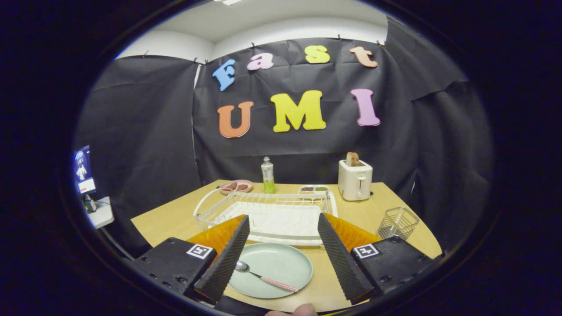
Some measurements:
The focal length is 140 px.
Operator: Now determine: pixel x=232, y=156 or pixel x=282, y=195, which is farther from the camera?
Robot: Pixel x=232, y=156
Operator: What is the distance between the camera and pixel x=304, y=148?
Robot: 89.5 cm
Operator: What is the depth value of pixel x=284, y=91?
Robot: 85.7 cm
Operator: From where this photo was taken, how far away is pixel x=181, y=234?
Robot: 30.2 cm
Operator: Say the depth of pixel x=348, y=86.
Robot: 76.1 cm
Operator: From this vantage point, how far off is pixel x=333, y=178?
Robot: 88.3 cm
